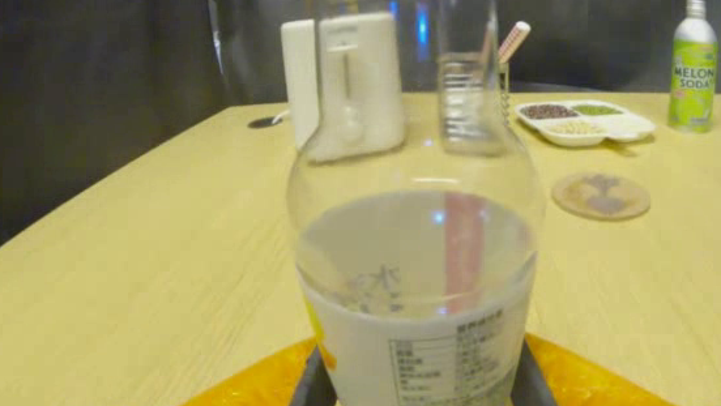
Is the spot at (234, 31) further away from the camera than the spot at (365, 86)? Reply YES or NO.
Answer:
YES
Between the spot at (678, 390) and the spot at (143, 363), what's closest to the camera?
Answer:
The spot at (678, 390)
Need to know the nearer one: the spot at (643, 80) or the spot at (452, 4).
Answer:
The spot at (452, 4)
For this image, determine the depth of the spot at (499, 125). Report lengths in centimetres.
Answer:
8.6 centimeters
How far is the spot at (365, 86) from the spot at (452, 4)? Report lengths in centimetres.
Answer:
2.6 centimeters
